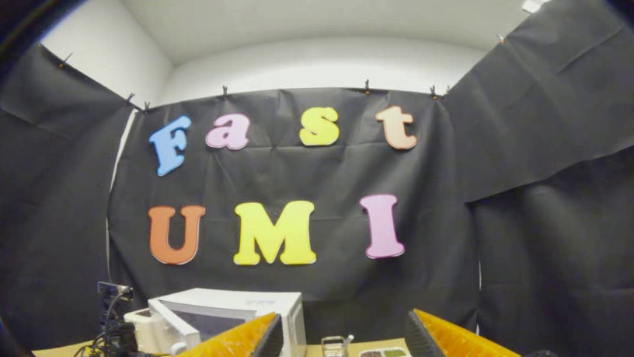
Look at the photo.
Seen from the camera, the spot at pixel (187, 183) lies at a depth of 108.6 cm.
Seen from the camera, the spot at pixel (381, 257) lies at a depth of 95.3 cm.
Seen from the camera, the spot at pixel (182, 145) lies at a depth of 114.4 cm.
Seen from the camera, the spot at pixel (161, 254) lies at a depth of 92.6 cm.
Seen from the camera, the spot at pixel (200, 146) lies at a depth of 116.6 cm.
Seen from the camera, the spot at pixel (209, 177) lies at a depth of 111.7 cm.
